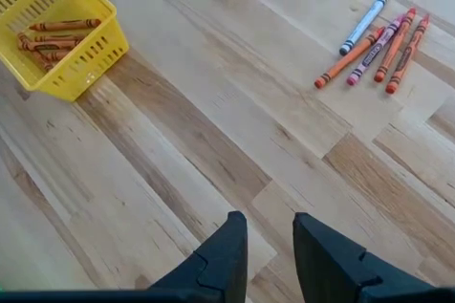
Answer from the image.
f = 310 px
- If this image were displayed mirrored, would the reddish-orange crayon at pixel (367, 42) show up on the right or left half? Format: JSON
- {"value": "left"}
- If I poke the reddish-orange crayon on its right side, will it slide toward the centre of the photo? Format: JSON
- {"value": "yes"}
